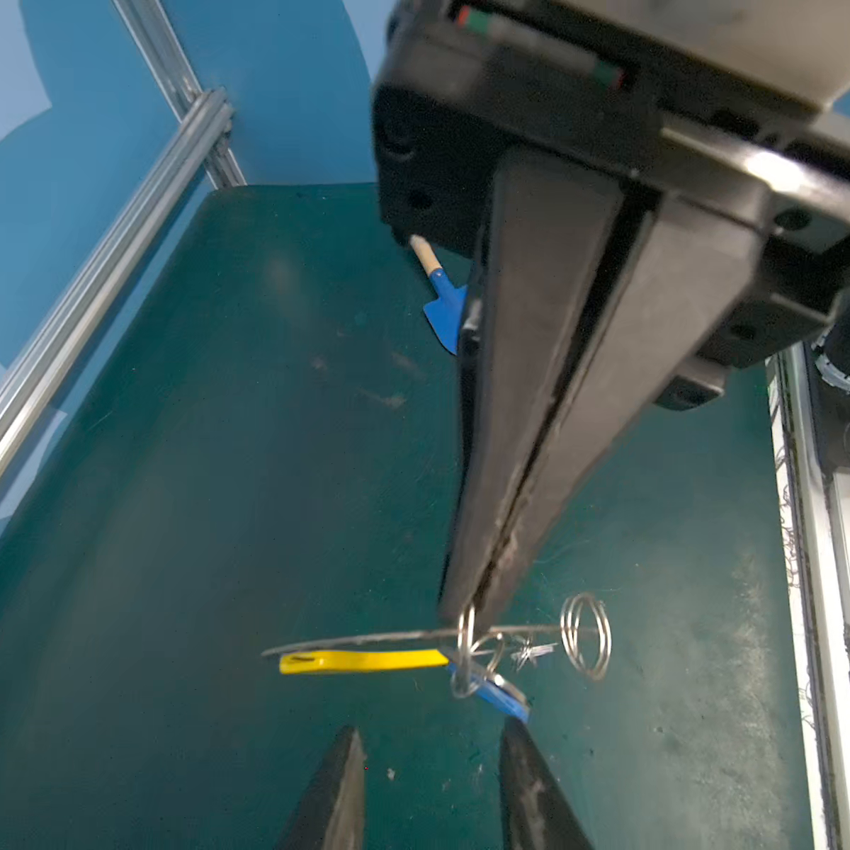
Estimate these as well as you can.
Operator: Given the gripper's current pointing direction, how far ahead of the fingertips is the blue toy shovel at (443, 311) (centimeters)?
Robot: approximately 44.4 centimeters
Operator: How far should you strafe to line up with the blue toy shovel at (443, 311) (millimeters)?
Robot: right: 16 millimeters
